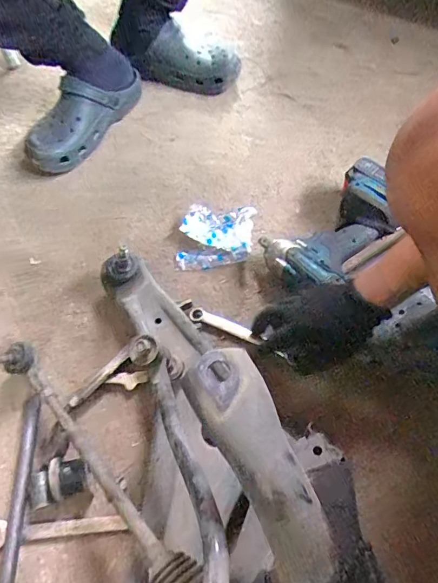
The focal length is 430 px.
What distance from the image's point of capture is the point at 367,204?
62.5 centimetres

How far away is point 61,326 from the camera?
0.612 meters

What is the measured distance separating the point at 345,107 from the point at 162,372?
0.635 m

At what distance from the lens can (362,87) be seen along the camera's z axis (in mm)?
840

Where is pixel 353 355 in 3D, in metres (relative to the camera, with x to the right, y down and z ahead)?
(0.171, 0.081, 0.549)

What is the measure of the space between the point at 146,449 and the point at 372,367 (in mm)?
297

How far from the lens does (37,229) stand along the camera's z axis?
0.688 m

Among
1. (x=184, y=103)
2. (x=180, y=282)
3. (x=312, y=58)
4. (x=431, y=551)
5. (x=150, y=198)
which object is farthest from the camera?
(x=312, y=58)

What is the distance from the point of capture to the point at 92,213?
2.323 ft

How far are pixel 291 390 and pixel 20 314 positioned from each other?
1.301 feet

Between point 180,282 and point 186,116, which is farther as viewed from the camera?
point 186,116

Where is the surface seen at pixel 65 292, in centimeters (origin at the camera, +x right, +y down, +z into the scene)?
(-22.7, 0.2, 64.1)

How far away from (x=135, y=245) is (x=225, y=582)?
0.492 m

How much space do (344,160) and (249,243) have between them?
0.249m

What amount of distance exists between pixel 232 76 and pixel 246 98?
50 millimetres

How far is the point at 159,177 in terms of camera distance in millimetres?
744

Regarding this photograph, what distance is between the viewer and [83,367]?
575 mm

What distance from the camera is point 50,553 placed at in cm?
47.0

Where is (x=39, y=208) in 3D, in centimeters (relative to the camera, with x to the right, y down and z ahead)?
(-29.2, -13.5, 70.5)

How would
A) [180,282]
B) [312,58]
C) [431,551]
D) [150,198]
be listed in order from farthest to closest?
[312,58], [150,198], [180,282], [431,551]

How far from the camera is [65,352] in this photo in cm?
58.5

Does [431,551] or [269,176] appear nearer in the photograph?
[431,551]

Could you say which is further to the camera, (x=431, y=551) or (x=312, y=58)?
(x=312, y=58)
